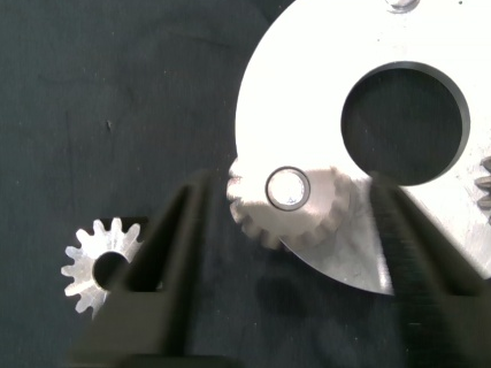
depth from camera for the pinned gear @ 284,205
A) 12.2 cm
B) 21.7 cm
A
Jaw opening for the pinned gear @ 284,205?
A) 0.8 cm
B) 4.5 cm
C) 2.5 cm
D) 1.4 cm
C
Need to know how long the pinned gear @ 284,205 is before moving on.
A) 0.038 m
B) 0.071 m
A
